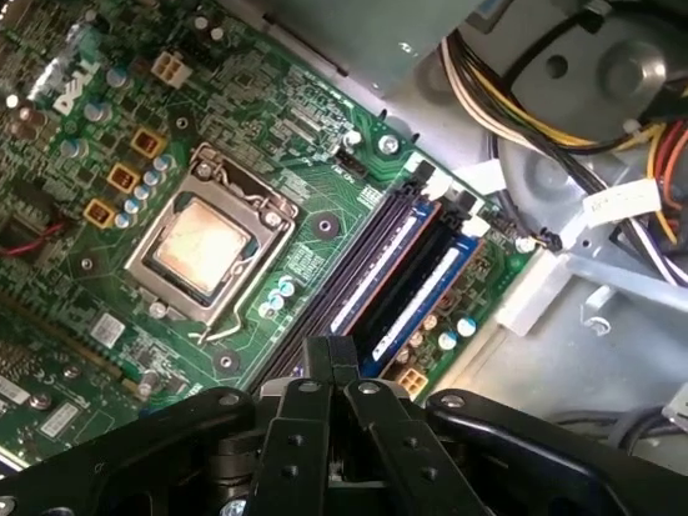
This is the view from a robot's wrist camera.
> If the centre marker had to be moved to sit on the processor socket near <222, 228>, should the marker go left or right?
Left.
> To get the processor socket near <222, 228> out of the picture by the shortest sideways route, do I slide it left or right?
Left.
